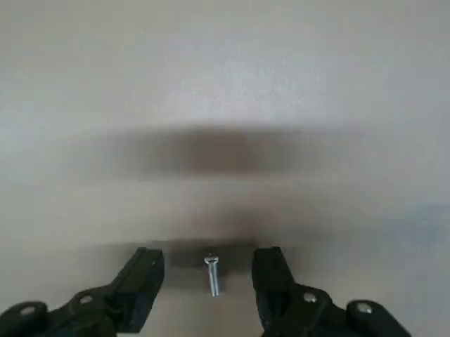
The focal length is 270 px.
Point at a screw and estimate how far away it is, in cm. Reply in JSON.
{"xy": [211, 260], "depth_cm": 16.8}
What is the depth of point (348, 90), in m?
0.154
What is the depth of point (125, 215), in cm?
16.7
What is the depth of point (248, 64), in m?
0.153
